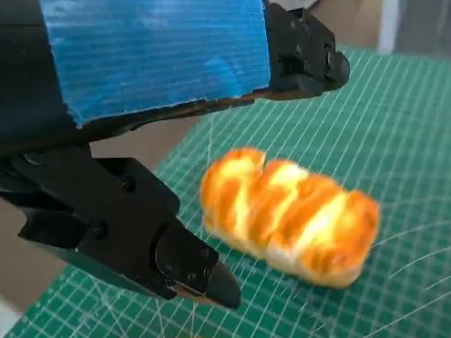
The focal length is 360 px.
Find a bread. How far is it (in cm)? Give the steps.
Pixel: (285, 215)
Opposite edges: (203, 179), (368, 252)
Size in pixels = sqrt((368 - 203)**2 + (252 - 179)**2) = 180 px
Physical size ~ 10.9 cm
Depth = focal length * physical size / size in pixels = 360 * 10.9 / 180 = 21.8 cm
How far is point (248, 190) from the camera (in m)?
0.214
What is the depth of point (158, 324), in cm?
20.3
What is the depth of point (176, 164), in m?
0.287
